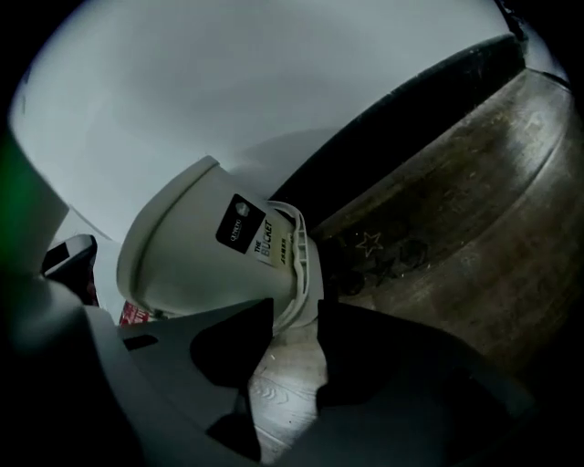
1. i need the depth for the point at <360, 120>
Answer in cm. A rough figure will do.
13 centimeters from the camera.
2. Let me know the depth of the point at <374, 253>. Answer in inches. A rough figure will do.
It's roughly 8 inches from the lens.
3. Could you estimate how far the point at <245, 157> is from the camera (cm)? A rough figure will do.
Roughly 17 centimeters from the viewpoint.
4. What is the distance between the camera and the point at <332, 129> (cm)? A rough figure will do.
14 centimeters, roughly.
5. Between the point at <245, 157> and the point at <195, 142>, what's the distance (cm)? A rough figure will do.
Estimated: 7 centimeters.
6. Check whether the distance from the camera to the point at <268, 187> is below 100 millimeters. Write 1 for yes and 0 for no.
0
